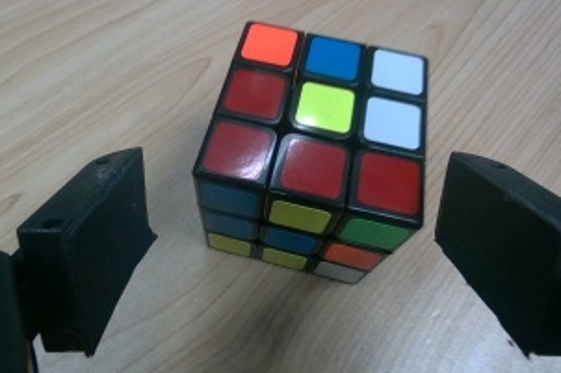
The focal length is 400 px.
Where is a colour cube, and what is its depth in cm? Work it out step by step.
Location: (309, 166)
Opposite edges: (209, 131), (421, 177)
Apparent size = sqrt((421 - 209)**2 + (177 - 131)**2) = 217 px
Real size ~ 5.4 cm
Distance = focal length * real size / apparent size = 400 * 5.4 / 217 = 10.0 cm
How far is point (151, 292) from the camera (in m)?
0.136
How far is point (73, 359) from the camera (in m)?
0.126
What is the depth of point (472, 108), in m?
0.181
